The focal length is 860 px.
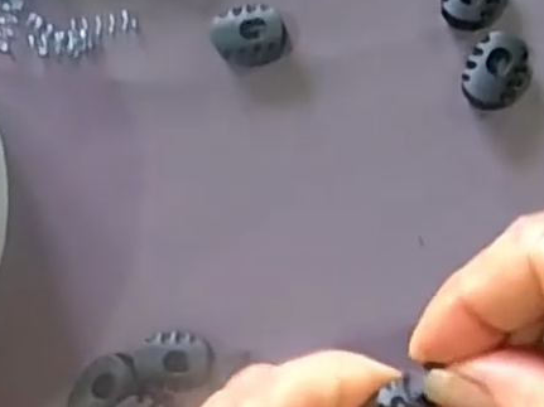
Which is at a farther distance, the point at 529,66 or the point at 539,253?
the point at 529,66

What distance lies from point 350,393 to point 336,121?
9.6 centimetres

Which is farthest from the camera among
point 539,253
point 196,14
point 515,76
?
point 196,14

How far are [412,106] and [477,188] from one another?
0.032 metres

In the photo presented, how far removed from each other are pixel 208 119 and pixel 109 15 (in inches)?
1.82

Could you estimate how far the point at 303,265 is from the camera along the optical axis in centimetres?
26.1

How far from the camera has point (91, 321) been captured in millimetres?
265

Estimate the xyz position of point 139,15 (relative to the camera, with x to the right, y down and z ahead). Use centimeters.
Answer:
(-4.2, -5.9, 27.2)

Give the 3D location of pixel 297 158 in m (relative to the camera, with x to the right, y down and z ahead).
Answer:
(0.008, -0.014, 0.264)

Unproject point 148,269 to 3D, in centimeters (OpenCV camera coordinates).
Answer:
(-3.8, 2.0, 26.5)

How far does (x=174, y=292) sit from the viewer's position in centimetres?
26.4

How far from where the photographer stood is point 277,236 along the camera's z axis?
263 millimetres

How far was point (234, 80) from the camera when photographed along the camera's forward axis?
0.265 m

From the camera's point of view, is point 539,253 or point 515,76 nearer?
point 539,253

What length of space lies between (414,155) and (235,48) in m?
0.063

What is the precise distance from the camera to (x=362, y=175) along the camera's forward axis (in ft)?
0.854

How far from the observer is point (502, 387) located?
0.179m

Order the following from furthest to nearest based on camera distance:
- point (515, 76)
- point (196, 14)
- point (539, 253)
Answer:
point (196, 14), point (515, 76), point (539, 253)

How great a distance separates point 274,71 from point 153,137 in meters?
0.043

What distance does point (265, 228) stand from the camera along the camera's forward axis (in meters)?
0.264

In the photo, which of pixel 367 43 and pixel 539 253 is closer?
pixel 539 253

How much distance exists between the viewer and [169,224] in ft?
0.872

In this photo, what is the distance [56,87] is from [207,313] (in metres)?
0.085
